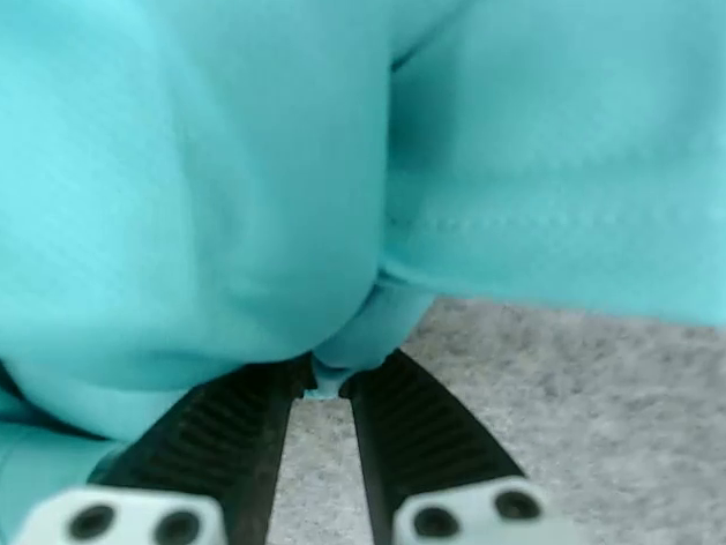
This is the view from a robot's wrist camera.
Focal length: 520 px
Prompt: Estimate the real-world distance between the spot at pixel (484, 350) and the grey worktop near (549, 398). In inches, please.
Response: It comes to 1.0in.

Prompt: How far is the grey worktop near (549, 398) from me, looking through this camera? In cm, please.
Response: Approximately 13.1cm.

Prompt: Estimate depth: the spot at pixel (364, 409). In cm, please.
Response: Looks like 10.4cm.

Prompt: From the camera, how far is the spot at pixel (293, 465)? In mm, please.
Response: Maybe 174mm.

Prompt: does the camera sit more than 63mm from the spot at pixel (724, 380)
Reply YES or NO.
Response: YES.

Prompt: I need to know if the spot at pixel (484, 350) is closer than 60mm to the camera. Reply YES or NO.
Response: NO.

